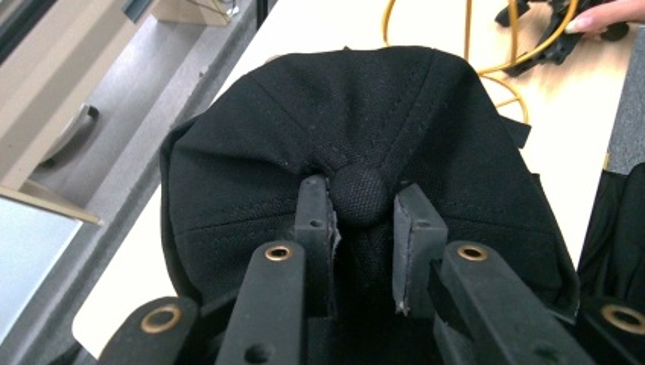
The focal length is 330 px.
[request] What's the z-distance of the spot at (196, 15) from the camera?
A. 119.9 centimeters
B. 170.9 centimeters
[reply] B. 170.9 centimeters
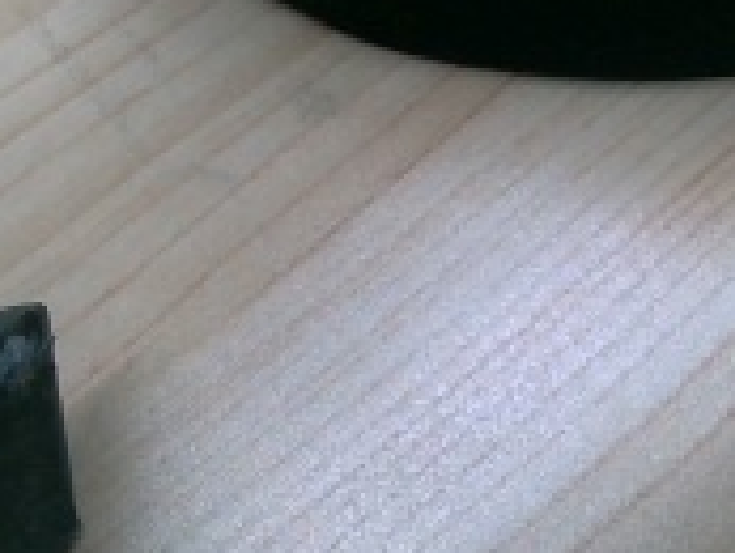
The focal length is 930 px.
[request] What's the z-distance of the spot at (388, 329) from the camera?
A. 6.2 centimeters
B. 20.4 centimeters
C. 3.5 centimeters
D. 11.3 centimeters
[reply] D. 11.3 centimeters
